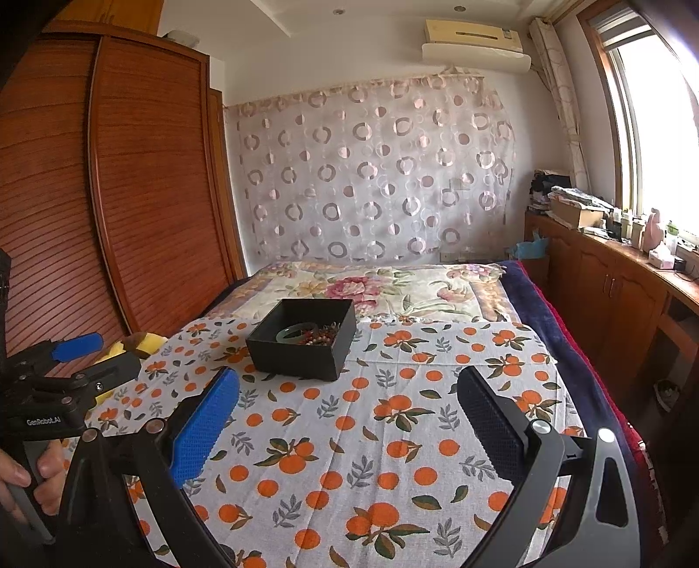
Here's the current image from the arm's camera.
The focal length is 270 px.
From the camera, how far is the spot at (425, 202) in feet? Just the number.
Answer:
6.4
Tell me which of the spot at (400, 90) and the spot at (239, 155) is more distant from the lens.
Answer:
spot at (239, 155)
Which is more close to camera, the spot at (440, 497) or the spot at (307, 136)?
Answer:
spot at (440, 497)
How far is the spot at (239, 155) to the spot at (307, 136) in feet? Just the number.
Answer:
2.2
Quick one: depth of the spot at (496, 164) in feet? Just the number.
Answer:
5.5
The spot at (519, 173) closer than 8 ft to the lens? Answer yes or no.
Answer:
Yes
